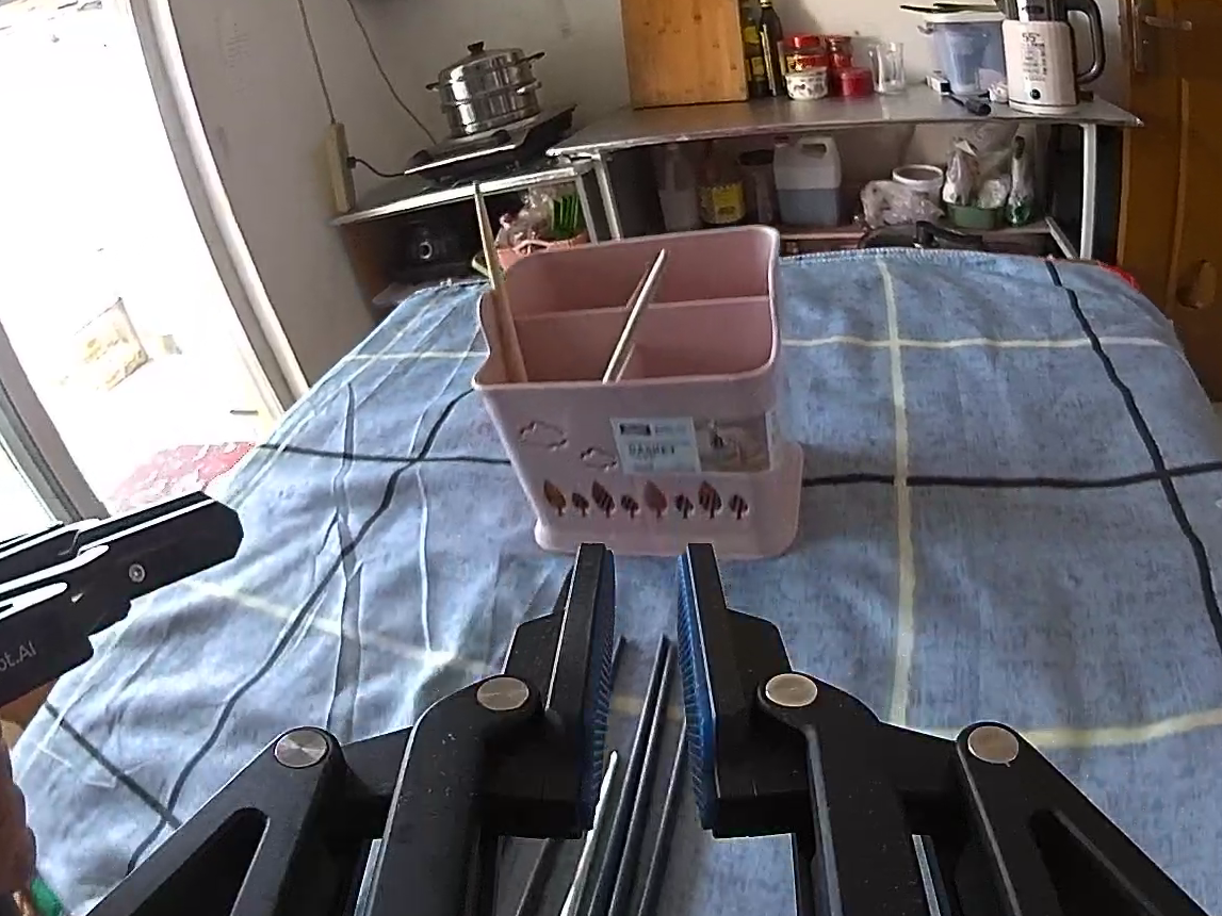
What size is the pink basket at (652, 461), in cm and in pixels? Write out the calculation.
Actual size ≈ 17.0 cm
Edges: (618, 241), (652, 553)
Size in pixels = √((652 − 618)² + (553 − 241)²) = 314 px
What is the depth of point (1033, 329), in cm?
43.6
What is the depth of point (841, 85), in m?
1.353
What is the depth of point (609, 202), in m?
1.349
